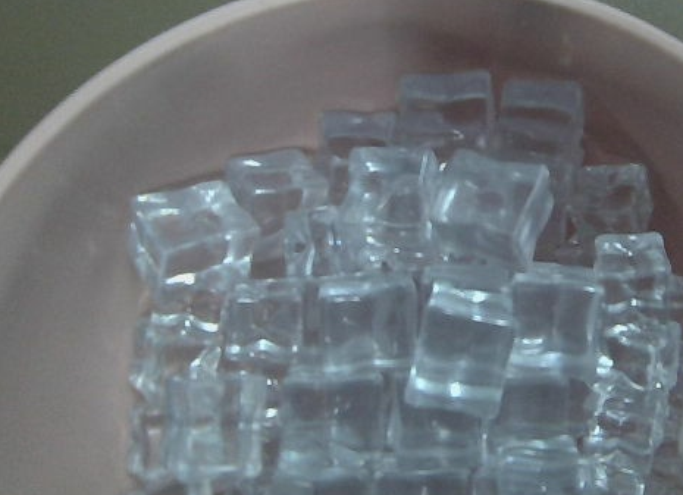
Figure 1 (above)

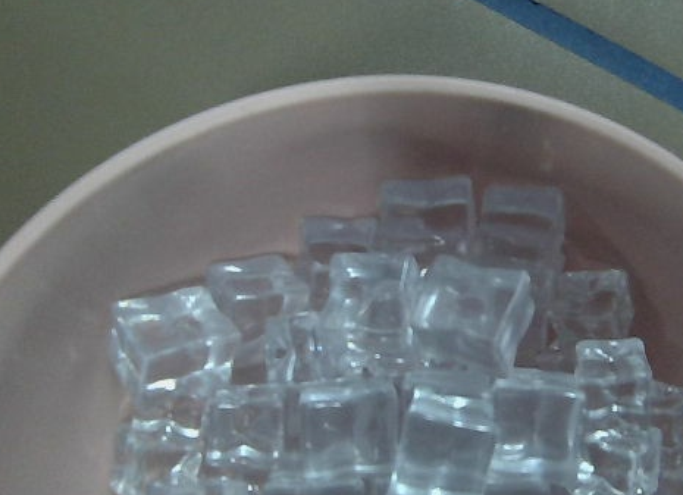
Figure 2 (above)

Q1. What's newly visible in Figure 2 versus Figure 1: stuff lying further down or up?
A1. Up

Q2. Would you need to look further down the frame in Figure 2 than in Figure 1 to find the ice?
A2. Yes

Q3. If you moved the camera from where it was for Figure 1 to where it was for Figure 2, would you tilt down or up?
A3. Up

